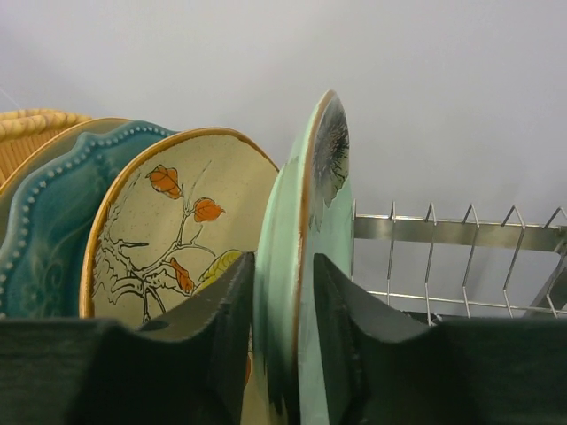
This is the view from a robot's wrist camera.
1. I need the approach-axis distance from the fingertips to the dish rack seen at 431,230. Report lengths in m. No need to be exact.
0.10
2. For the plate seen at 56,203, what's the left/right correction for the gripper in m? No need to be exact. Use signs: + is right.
-0.09
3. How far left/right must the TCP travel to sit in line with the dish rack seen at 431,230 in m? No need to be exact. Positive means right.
0.12
